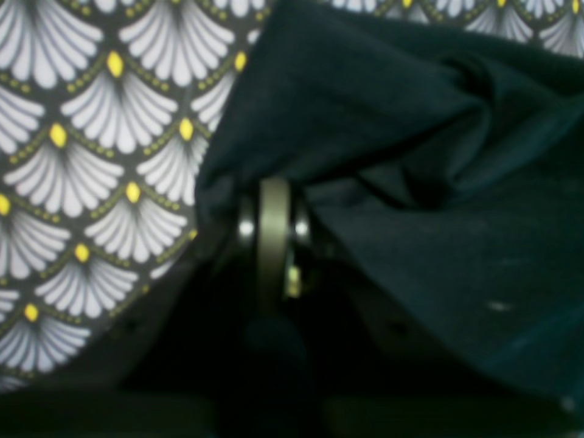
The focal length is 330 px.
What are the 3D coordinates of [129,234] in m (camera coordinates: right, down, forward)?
(-0.056, 0.005, 0.110)

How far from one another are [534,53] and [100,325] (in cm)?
19.3

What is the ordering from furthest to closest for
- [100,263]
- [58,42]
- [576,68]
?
[576,68] > [100,263] > [58,42]

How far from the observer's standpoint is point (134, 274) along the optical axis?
0.375 ft

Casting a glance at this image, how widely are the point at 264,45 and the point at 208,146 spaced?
3.6 cm

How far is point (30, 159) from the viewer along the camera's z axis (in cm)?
9.3

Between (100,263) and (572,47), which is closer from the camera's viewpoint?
(100,263)

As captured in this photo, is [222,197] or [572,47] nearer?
[222,197]

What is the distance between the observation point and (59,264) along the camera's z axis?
0.105 m

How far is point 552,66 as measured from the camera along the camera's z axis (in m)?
0.135

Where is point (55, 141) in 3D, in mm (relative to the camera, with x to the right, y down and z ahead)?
(-72, -24, 94)

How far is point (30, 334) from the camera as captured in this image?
0.358ft

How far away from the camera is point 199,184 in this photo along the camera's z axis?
111 mm

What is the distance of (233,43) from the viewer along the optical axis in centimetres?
10.2

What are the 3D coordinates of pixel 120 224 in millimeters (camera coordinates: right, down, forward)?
(-58, 2, 108)

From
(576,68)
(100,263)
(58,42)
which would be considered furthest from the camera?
(576,68)

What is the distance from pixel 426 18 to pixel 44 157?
0.133 m

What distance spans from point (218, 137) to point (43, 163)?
0.178 ft

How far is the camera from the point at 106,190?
0.103 meters

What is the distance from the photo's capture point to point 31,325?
0.108 meters

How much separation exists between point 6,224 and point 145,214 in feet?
0.138

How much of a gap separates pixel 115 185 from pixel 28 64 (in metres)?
0.040
